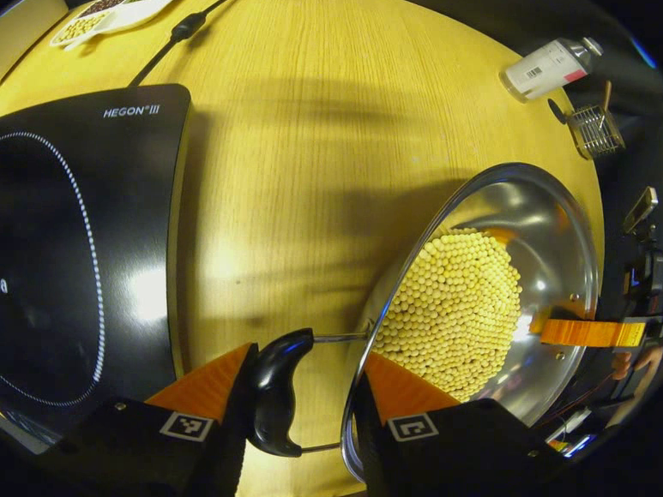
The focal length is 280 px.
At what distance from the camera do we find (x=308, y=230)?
0.546 feet

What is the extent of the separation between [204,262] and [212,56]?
179 mm

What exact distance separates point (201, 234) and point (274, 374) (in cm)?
9.7

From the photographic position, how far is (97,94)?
0.085m

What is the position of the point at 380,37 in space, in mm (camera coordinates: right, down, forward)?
(57, -238, 193)

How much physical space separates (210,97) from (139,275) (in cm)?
14.2

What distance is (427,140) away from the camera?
0.197 m

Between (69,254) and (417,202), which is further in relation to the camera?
(417,202)

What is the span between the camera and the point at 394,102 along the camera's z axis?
190 mm

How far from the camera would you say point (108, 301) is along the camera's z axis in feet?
0.305

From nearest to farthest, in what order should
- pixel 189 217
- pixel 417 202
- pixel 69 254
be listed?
pixel 69 254
pixel 189 217
pixel 417 202

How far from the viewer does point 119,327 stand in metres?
0.094

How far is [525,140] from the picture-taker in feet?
0.825

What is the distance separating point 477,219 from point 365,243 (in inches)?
3.92

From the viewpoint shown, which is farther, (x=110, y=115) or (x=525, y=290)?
(x=525, y=290)

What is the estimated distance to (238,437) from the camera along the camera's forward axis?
7.4 cm

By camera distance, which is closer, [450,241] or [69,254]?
[69,254]

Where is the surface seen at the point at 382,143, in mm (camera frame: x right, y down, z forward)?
(38, -86, 184)

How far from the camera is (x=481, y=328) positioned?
207 mm

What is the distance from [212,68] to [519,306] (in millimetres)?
369

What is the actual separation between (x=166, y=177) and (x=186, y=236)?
0.052 m

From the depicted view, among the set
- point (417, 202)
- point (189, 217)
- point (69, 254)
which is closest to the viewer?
point (69, 254)

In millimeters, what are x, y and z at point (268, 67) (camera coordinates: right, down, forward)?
(-44, -155, 160)
